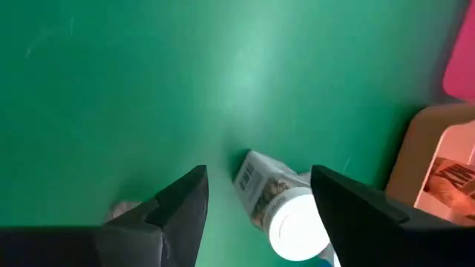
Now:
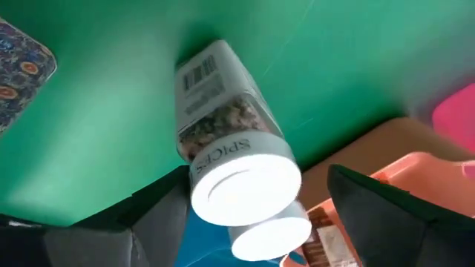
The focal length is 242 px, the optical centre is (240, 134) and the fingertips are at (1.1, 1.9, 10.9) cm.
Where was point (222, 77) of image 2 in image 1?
[259, 171]
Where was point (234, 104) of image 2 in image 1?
[270, 182]
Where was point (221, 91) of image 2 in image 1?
[261, 179]
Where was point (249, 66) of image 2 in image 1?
[274, 154]
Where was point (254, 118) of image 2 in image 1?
[285, 184]
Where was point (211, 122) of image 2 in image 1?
[263, 198]
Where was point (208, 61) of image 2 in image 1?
[248, 166]
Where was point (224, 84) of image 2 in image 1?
[261, 174]
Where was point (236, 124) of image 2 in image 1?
[276, 192]
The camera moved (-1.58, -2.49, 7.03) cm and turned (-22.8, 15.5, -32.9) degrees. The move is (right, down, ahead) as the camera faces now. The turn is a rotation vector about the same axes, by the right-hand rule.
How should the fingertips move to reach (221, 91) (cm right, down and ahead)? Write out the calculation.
In image 1: (261, 179)
Lens distortion: too large to triangulate
Depth ≈ 11.6 cm
Right of the camera = (x − centre x) × depth ÷ focal length = (221 − 240) × 11.6 ÷ 242 = -0.9 cm
Down from the camera = (y − centre y) × depth ÷ focal length = (91 − 134) × 11.6 ÷ 242 = -2.1 cm
From the fingertips = (right, down, depth) − fingertips = (-0.9, -2.1, 11.6) − (1.1, 1.9, 10.9) = (-2.0, -4.0, 0.7) cm
Between the fingers? no
